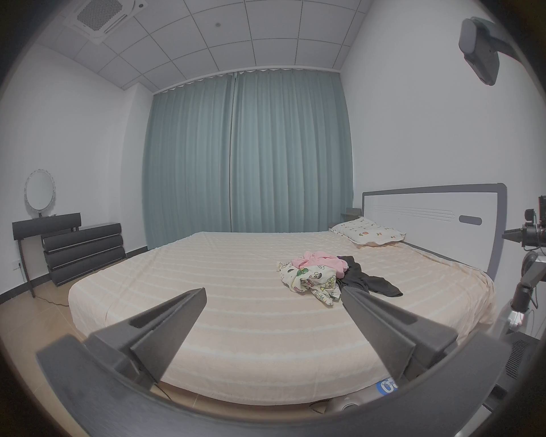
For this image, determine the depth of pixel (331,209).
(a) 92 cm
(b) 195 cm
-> b
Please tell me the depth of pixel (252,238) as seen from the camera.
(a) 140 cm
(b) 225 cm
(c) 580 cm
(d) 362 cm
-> a
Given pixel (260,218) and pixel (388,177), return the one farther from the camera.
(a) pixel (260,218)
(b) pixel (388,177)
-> a
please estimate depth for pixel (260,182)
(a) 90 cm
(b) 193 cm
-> b
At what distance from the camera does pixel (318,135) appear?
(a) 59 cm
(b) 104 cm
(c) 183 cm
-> c
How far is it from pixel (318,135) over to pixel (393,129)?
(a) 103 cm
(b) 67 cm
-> a
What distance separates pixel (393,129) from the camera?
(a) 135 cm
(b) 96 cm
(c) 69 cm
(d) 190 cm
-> b
